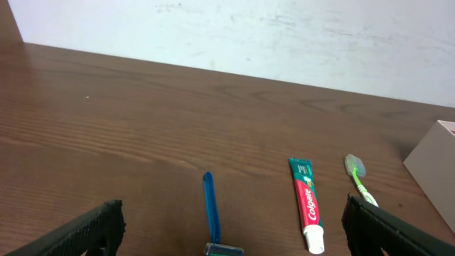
<question>Where should a text box go to avoid covering the toothpaste tube, left or right? Format: JSON</question>
<answer>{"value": "left"}</answer>
<question>If this photo were printed on thin paper, held up to a light and viewed from the back, on which side would the toothpaste tube be: left or right? Format: JSON</question>
<answer>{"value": "left"}</answer>
